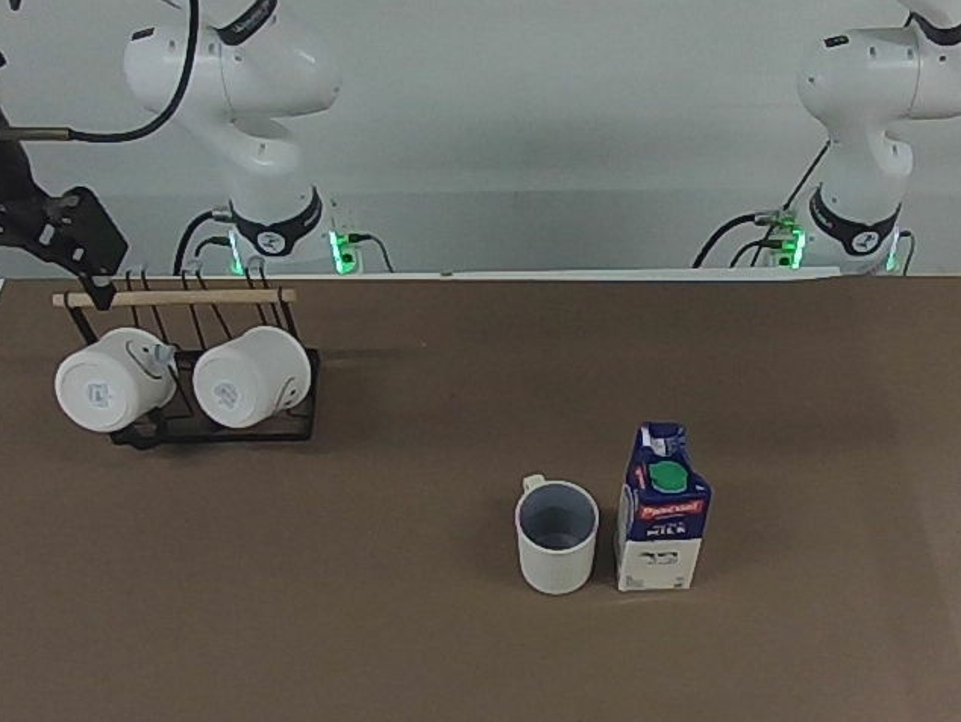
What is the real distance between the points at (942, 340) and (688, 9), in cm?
79.0
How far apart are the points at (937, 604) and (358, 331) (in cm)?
75.9
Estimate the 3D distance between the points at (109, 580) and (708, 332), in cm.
75.6
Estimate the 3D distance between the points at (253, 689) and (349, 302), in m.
0.532
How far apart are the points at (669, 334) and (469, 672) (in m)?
0.516
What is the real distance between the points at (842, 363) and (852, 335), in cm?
5.0
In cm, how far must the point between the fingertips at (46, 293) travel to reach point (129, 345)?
28.8
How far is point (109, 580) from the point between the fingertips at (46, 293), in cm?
38.2
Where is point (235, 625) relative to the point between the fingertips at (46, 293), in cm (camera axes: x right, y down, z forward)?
5.2, 29.3, 24.7
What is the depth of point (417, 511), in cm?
103.2
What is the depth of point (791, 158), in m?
1.850
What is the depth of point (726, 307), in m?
1.225
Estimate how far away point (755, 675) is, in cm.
92.5
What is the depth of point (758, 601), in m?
0.972
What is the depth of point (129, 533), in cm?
100.9
